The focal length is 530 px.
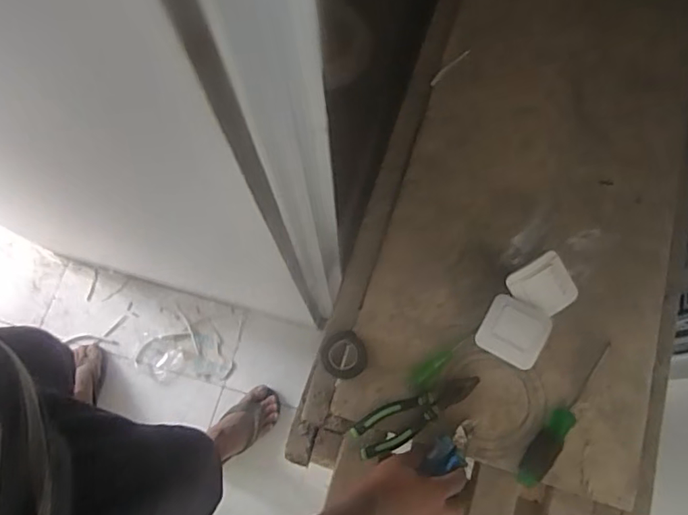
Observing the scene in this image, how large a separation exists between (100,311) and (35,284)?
0.593 feet

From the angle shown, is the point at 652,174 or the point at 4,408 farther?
the point at 652,174

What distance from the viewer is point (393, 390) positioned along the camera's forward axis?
69.4 cm

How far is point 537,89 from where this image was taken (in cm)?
81.9

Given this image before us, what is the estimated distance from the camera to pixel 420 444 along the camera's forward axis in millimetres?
679

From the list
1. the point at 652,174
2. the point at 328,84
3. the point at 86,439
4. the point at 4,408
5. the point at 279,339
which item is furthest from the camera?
the point at 279,339

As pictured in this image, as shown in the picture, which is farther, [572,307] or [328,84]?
[328,84]

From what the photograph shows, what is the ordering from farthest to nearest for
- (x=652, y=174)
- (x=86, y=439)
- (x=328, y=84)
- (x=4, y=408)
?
(x=328, y=84) > (x=652, y=174) > (x=86, y=439) > (x=4, y=408)

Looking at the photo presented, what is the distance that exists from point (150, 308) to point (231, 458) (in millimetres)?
428

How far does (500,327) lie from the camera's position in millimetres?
676

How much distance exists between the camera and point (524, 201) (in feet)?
2.527

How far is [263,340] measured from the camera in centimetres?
135.5

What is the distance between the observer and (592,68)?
0.832m

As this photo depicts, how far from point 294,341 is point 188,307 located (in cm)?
28.2

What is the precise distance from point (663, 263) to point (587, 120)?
24.9 cm

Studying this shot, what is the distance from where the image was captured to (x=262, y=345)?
1358mm

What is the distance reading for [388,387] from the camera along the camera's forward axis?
2.288ft

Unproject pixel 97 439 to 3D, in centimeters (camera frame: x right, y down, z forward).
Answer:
(-28.4, 21.0, 62.2)

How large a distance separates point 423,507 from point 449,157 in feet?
1.606

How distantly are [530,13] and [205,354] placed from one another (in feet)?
3.352

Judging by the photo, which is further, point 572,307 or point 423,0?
point 423,0

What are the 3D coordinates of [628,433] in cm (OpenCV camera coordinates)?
(36.4, 22.5, 66.5)

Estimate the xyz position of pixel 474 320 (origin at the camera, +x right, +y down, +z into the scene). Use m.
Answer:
(0.178, 0.085, 0.712)
